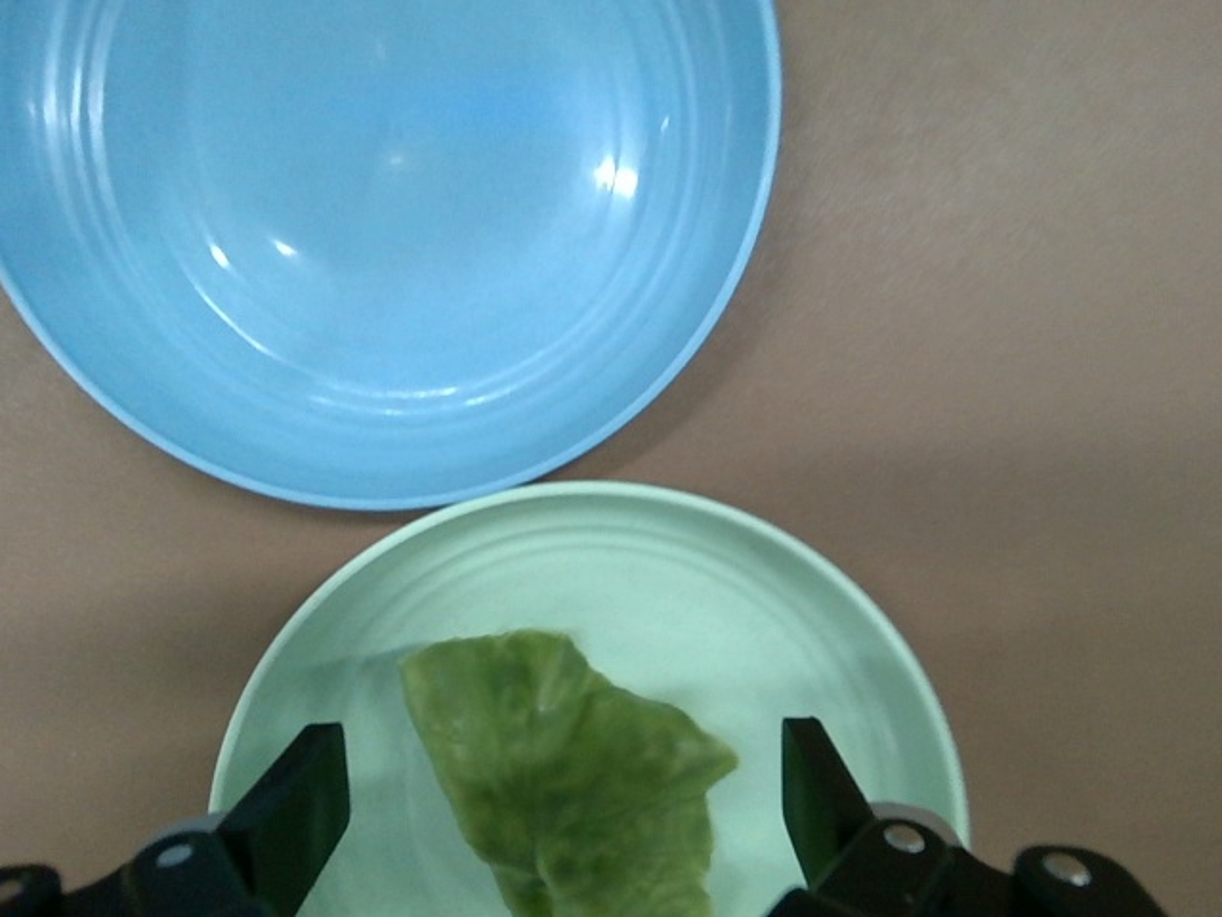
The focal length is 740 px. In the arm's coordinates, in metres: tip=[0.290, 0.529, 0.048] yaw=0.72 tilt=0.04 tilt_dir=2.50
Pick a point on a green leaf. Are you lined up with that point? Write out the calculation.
Green leaf: at (575, 778)
Going straight down, the gripper lands at: (575, 667)
Gap right in the picture: about 0.000 m
Gap up in the picture: about -0.028 m
Picture right, in the arm's axes = (cos(yaw), sin(yaw)) = (cos(0.72), sin(0.72)) = (0.752, 0.659)
Picture up, in the arm's axes = (-sin(yaw), cos(yaw)) = (-0.659, 0.752)
Move = gap right * picture right + gap up * picture up = 0.000 * (0.752, 0.659) + (-0.028) * (-0.659, 0.752) = (0.018, -0.021) m
Target = tip + move = (0.290, 0.529) + (0.018, -0.021) = (0.308, 0.508) m
Distance to move = sqrt(0.018^2 + (-0.021)^2) = 0.028 m
Lined up (within 0.02 m)? 0.028 >= 0.02, so no
